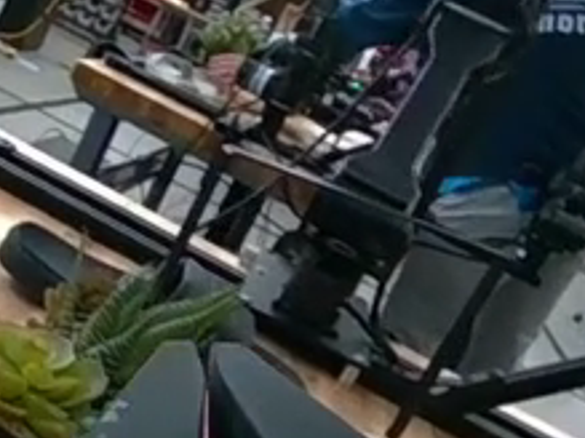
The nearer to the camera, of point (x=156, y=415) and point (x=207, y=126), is point (x=156, y=415).
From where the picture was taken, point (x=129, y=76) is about 1.88 m away.
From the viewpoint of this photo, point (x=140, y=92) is 1.80 m away.
